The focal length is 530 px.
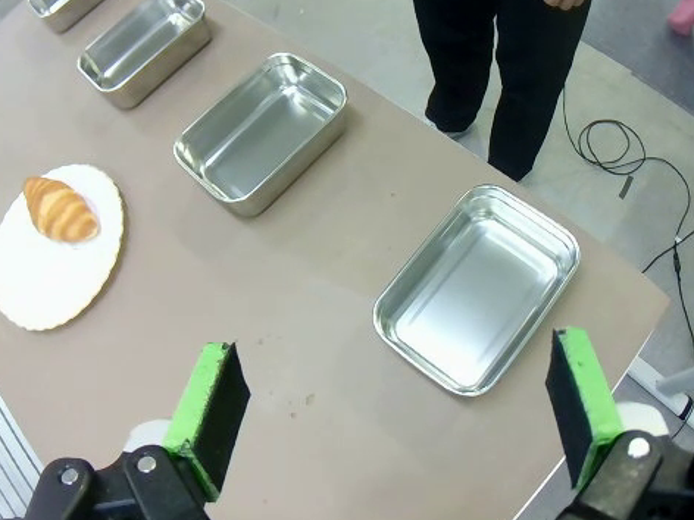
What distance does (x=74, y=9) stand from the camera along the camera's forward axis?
2.472 ft

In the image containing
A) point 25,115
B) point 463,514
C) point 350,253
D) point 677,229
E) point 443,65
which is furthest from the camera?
point 677,229

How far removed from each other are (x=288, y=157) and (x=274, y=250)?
0.326 ft

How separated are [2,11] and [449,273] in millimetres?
2990

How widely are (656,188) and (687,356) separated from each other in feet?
1.74

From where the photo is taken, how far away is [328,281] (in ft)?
1.78

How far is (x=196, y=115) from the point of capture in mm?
653

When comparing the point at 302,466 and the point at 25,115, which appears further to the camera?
the point at 25,115

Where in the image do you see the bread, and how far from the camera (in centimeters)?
[62,209], 59.1 centimeters

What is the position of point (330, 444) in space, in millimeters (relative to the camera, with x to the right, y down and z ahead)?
(-17, 174, 483)

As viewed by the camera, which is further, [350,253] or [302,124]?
[302,124]

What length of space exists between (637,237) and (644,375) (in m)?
0.42

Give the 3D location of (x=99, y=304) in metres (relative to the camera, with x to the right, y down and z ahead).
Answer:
(-0.290, 0.054, 0.576)

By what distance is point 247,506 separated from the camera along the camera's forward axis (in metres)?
0.47

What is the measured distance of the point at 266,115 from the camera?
630 mm

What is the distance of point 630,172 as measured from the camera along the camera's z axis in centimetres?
148.2

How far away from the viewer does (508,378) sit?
48.1cm

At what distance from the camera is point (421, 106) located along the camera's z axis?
1.68 m

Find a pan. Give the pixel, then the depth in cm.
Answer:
(478, 290), 51.7 cm
